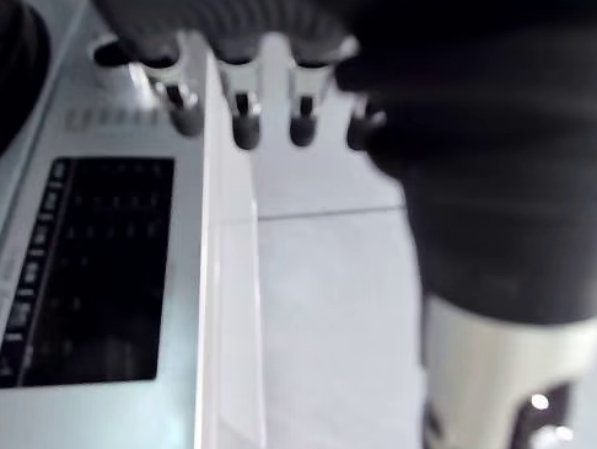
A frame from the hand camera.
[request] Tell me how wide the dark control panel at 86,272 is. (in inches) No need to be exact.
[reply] It measures about 3 inches.
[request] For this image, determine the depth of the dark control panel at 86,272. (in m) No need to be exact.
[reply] Estimated at 0.23 metres.
